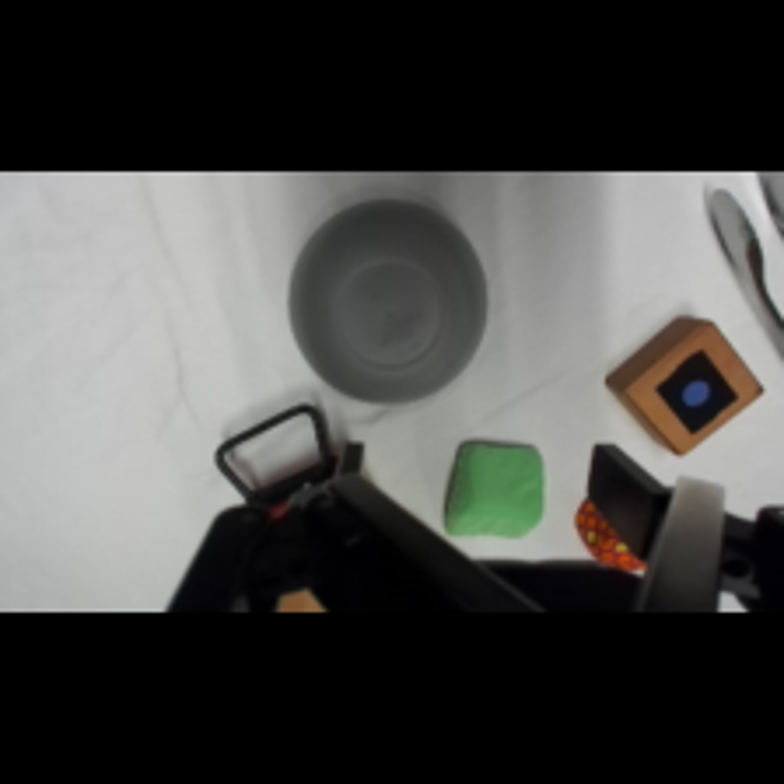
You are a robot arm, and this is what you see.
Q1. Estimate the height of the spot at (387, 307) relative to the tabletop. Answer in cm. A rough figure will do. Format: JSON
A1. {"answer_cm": 6}

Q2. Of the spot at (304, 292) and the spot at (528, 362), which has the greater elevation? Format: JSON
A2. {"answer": "spot at (304, 292)"}

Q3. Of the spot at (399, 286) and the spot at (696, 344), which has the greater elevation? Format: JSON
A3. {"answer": "spot at (399, 286)"}

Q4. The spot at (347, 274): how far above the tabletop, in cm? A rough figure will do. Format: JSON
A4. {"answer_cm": 6}

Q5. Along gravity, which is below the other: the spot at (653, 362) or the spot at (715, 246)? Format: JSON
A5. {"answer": "spot at (715, 246)"}

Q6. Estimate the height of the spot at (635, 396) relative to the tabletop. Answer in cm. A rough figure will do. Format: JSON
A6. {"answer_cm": 4}

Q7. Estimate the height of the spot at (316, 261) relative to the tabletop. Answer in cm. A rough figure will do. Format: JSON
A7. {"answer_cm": 4}

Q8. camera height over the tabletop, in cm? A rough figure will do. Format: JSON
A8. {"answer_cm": 38}

